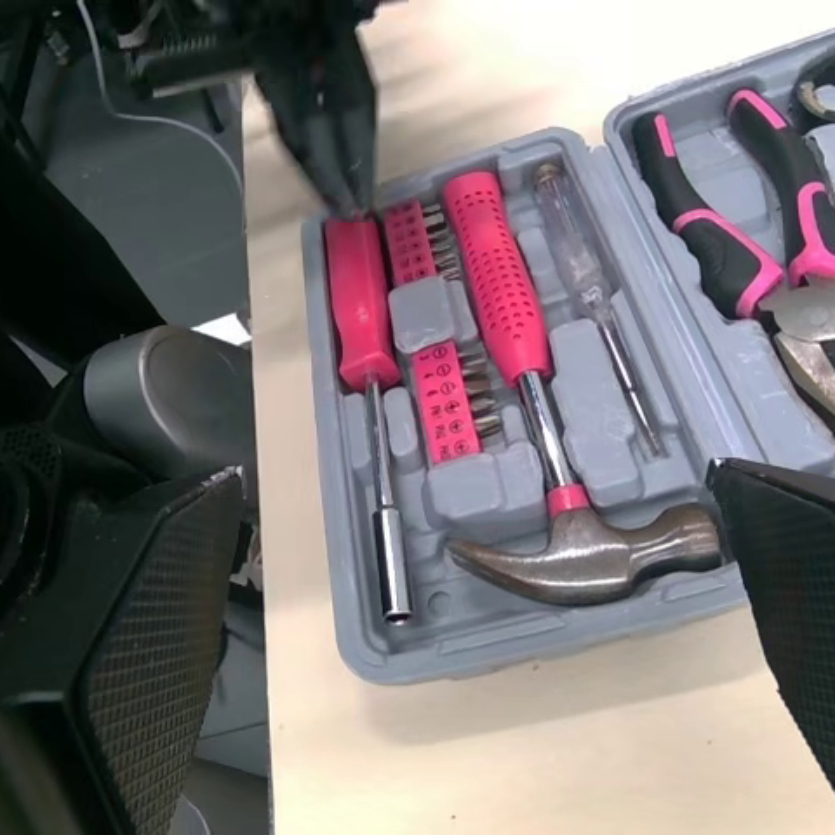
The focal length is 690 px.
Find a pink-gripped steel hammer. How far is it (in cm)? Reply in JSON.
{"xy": [592, 564], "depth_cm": 18.9}
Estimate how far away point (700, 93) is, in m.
0.263
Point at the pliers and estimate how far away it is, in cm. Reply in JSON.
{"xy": [823, 340], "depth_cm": 20.1}
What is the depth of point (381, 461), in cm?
22.1
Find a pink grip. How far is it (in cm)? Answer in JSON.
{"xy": [510, 320], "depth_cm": 23.1}
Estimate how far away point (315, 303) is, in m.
0.261
